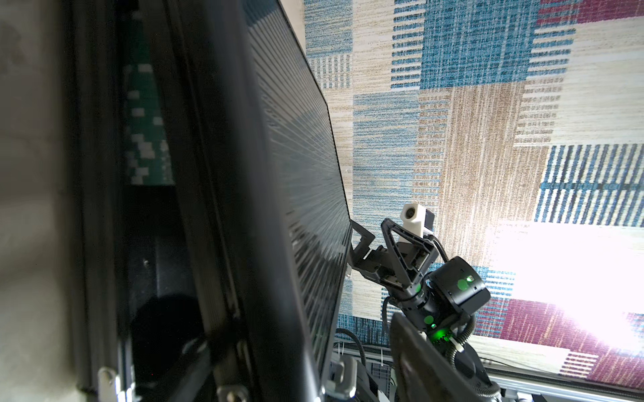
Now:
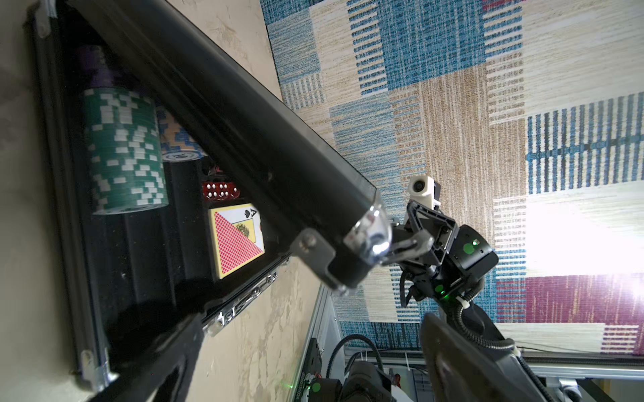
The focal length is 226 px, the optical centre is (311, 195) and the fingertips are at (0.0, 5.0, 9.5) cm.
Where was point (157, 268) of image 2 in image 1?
[182, 257]
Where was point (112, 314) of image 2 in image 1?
[131, 312]
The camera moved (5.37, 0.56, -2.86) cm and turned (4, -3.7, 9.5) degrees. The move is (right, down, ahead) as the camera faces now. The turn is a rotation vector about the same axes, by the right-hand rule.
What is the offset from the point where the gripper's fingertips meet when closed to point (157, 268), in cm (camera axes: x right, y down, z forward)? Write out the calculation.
Same point in image 1: (182, 257)
Lens distortion: small
Corrected for the turn = (182, 257) rotated by (-4, 3.7, -9.5) degrees = (211, 291)
Shift in x = 211 − 157 = 54 px
Pixels from centre = 211 − 311 = -100 px
Depth = (focal length × move right − pixels from centre × move ahead) / shift = (226 × 5.37 − (-100) × (-2.86)) / 54 = (1213.62 − 286) / 54 = 927.62 / 54 = 17.2 cm
Right of the camera ≈ -11.8 cm
Down from the camera ≈ 5.3 cm
Offset = (right, down, depth) − fingertips = (-11.8, 5.3, 17.2) − (0.0, 5.0, 9.5) = (-11.8, 0.3, 7.7) cm
Between the fingers? no
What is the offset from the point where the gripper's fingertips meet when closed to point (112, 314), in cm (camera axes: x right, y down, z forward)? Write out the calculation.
Same point in image 1: (131, 312)
Lens distortion: small
Corrected for the turn = (131, 312) rotated by (-4, 3.7, -9.5) degrees = (169, 354)
Shift in x = 169 − 112 = 57 px
Pixels from centre = 169 − 311 = -142 px
Depth = (focal length × move right − pixels from centre × move ahead) / shift = (226 × 5.37 − (-142) × (-2.86)) / 57 = (1213.62 − 406.12) / 57 = 807.5 / 57 = 14.2 cm
Right of the camera ≈ -12.6 cm
Down from the camera ≈ 7.0 cm
Offset = (right, down, depth) − fingertips = (-12.6, 7.0, 14.2) − (0.0, 5.0, 9.5) = (-12.6, 2.0, 4.7) cm
Between the fingers? no
